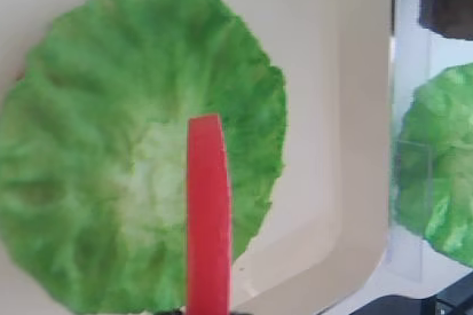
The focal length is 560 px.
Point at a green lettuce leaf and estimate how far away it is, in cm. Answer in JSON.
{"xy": [86, 181], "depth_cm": 19.3}
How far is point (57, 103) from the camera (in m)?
0.180
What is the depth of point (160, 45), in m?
0.192
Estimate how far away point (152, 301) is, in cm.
22.3
